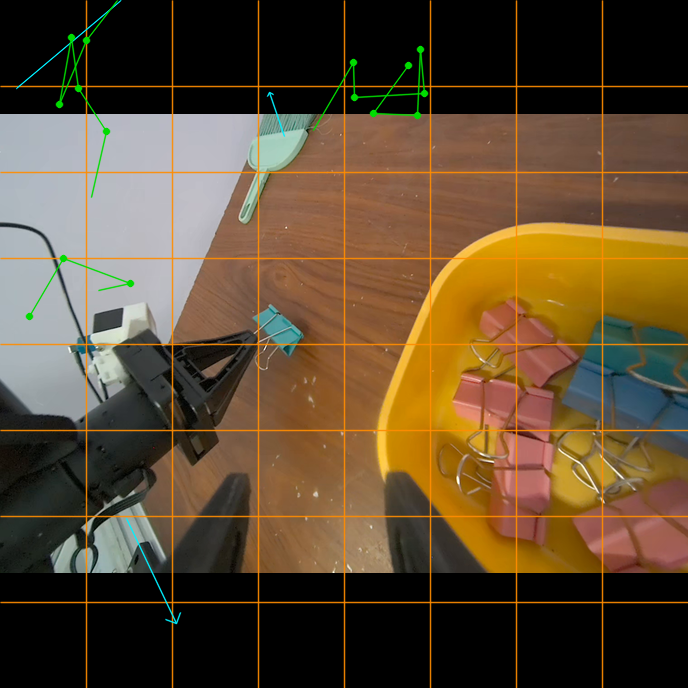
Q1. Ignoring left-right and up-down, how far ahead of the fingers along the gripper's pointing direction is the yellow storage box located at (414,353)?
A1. Something like 3.9 in.

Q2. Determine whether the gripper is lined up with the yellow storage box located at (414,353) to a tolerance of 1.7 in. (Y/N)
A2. N.

